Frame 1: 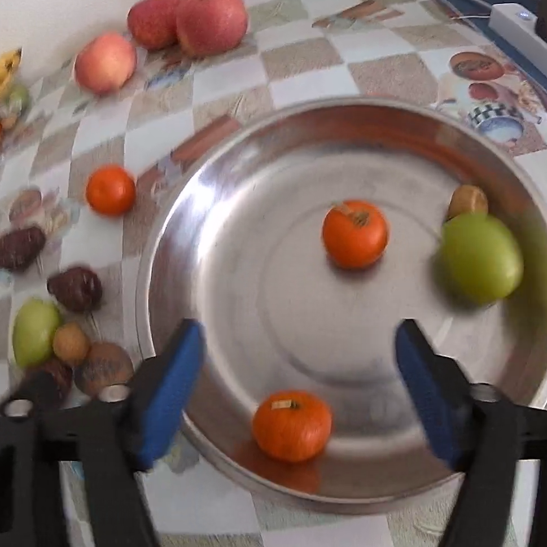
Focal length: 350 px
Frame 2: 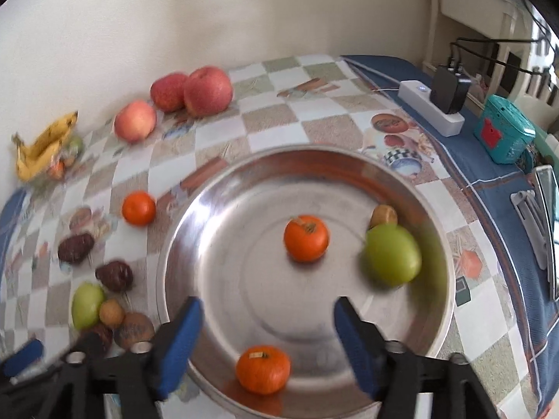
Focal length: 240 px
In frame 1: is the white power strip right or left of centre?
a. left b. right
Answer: b
